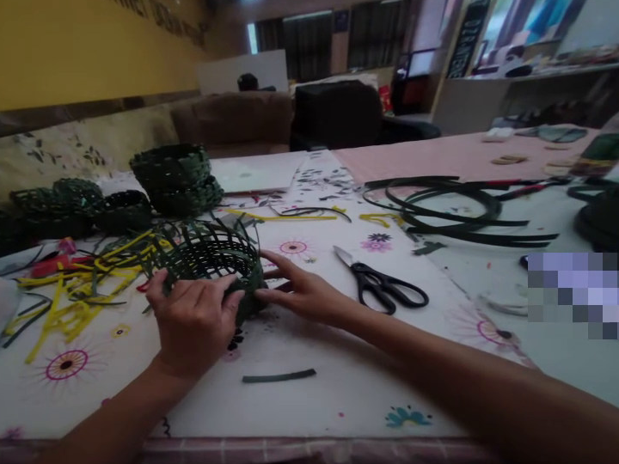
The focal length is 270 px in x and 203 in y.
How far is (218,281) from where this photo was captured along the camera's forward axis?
0.858ft

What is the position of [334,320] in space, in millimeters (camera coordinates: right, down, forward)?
(25, 126, 289)

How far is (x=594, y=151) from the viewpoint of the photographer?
0.75m

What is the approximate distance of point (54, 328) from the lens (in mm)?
323

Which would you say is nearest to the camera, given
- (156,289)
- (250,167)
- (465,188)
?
(156,289)

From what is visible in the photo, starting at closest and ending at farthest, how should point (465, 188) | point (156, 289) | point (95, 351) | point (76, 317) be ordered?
point (156, 289) < point (95, 351) < point (76, 317) < point (465, 188)

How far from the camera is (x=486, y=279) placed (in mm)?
452

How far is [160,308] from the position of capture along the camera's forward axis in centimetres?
23.5

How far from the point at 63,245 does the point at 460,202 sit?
0.93 m

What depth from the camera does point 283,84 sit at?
282.2 centimetres

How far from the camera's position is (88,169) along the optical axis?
3.147 feet

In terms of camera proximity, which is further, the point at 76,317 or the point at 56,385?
the point at 76,317

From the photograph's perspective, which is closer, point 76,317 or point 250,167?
point 76,317

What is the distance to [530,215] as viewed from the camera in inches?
25.15

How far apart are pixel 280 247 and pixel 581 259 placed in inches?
17.01

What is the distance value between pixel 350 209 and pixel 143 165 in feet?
1.62

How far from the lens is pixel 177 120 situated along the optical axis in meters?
1.63

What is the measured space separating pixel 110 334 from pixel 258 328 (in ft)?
0.73

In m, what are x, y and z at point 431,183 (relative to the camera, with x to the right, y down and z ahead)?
(0.299, -0.160, 0.798)

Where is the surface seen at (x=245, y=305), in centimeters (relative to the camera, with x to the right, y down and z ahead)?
(-8.0, 12.3, 31.9)

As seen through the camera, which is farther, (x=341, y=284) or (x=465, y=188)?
(x=465, y=188)

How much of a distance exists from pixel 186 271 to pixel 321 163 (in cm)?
78.8

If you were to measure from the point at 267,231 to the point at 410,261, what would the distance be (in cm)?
28.6
